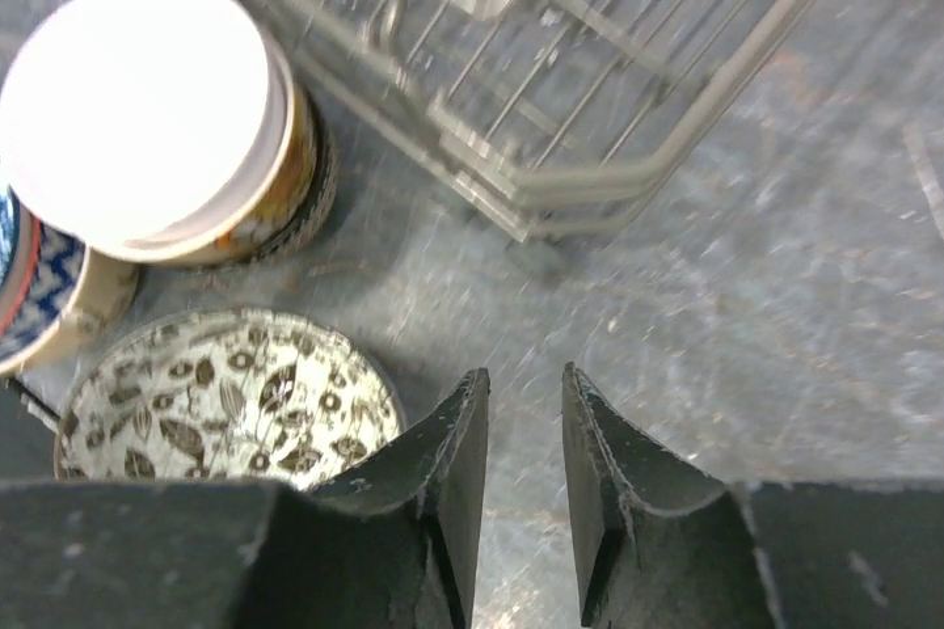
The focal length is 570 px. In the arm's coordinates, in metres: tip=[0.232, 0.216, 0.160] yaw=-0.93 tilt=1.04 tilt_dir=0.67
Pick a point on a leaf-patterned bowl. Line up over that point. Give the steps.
Leaf-patterned bowl: pixel (228, 395)
Spot straight below the gripper: (544, 392)
Gap right in the picture ≈ -0.135 m
Gap up in the picture ≈ -0.003 m
Picture right, in the arm's axes = (cos(yaw), sin(yaw)) = (cos(-0.93), sin(-0.93)) = (0.598, -0.802)
Picture up, in the arm's axes = (-sin(yaw), cos(yaw)) = (0.802, 0.598)
Move = gap right * picture right + gap up * picture up = -0.135 * (0.598, -0.802) + (-0.003) * (0.802, 0.598) = (-0.083, 0.106) m
Target = tip + move = (0.232, 0.216) + (-0.083, 0.106) = (0.149, 0.322) m
Distance to move = sqrt((-0.083)^2 + 0.106^2) = 0.135 m
Lined up before the move (within 0.02 m)? 0.135 >= 0.02, so no
